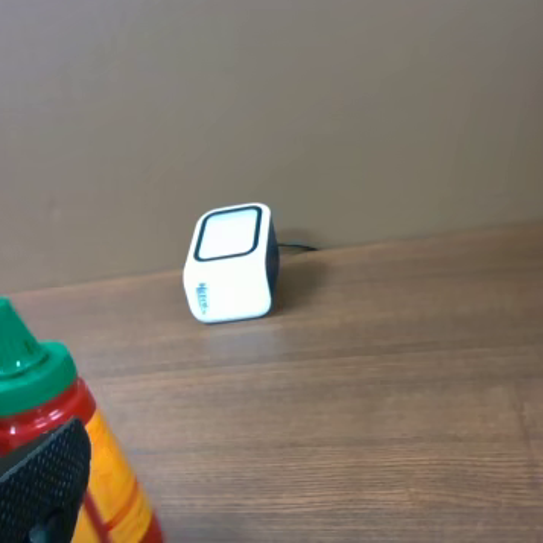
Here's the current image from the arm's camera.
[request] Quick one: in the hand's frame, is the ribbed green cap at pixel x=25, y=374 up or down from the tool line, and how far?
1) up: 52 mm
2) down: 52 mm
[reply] 2) down: 52 mm
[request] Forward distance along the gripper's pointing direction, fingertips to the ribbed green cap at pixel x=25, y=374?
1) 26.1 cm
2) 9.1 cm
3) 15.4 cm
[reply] 2) 9.1 cm
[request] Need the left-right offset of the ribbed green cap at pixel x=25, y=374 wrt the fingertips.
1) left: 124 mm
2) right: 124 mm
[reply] 1) left: 124 mm
